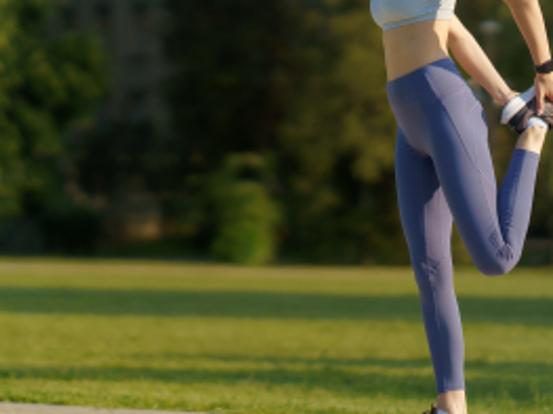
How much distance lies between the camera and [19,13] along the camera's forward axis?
52965 mm

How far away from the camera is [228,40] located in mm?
54870

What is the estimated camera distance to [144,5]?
73.6 m

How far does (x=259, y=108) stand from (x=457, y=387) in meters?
48.1

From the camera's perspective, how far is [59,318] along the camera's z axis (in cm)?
2277

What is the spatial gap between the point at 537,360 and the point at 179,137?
41.0 metres

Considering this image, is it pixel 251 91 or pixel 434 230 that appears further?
pixel 251 91

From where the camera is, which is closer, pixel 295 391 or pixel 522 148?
pixel 522 148

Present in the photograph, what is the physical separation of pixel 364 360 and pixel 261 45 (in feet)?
126

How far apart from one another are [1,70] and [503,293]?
20.9m

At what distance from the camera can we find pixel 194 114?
56.3 m

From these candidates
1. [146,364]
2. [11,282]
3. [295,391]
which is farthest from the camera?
[11,282]

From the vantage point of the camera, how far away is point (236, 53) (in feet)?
181

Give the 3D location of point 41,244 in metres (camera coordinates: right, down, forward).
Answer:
(-7.58, 1.22, 57.10)

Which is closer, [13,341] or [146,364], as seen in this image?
[146,364]

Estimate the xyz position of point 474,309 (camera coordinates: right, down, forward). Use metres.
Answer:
(3.13, 1.63, 28.40)

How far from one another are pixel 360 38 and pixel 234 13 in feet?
22.4

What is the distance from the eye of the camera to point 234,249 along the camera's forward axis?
167ft

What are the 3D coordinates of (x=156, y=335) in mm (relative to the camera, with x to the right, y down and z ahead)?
(-1331, 1423, 19782)

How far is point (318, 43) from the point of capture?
5135 cm

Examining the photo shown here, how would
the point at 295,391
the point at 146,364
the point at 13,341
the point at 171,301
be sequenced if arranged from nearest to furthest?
the point at 295,391, the point at 146,364, the point at 13,341, the point at 171,301

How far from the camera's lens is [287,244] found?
56.4m

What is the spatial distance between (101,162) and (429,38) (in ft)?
187
